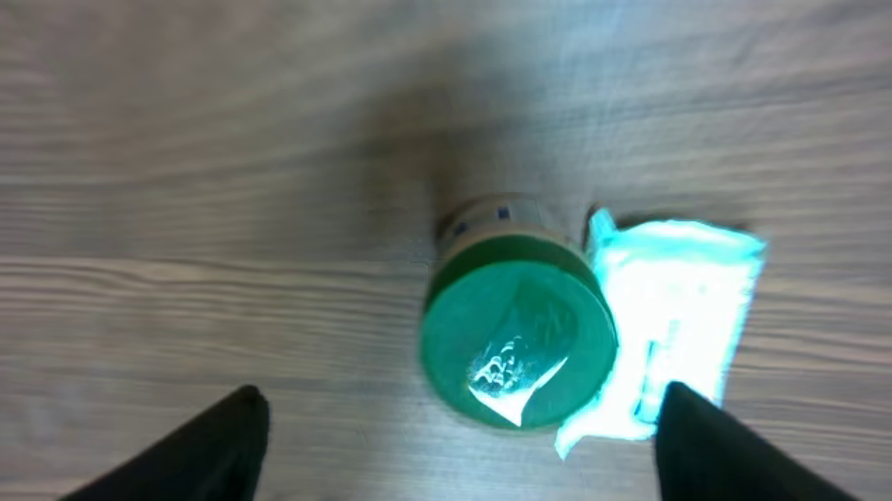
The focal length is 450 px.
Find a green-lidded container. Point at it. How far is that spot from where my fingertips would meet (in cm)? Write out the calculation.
Where the fingertips would meet: pixel (443, 411), depth: about 9.5 cm
Green-lidded container: pixel (519, 333), depth: about 14.1 cm
Ahead = object depth - fingertip depth = 14.1 - 9.5 = 4.6 cm
Right of the fingertips: about 2.3 cm
Down from the fingertips: about -0.8 cm
Total distance = sqrt(ahead^2 + right^2 + down^2) = sqrt(4.6^2 + 2.3^2 + (-0.8)^2) = 5.2 cm
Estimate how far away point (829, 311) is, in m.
0.219
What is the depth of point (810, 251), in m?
0.210
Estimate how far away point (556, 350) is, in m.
0.141
